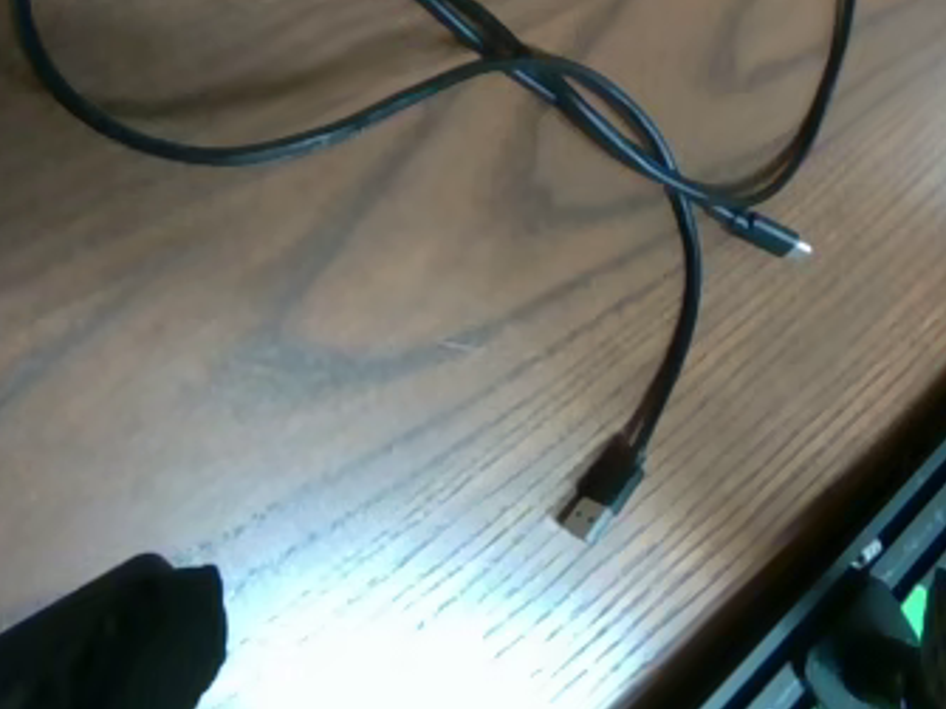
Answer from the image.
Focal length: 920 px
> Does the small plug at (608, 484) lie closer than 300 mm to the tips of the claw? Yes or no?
yes
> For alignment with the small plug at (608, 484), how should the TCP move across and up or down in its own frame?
right: 10 mm, then down: 123 mm
